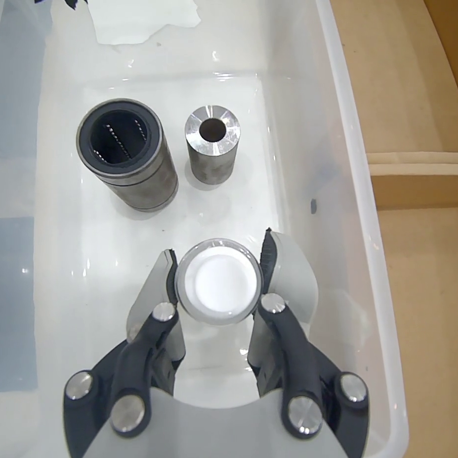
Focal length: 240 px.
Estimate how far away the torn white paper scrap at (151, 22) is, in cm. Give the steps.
Real size ≈ 7.8 cm
Opposite edges: (93, 22), (199, 22)
Size in pixels = 199 − 93 = 106 px
Distance = focal length × real size ÷ size in pixels = 240 × 7.8 ÷ 106 = 17.7 cm
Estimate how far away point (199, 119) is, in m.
0.161
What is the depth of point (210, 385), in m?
0.191
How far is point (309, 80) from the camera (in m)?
0.144
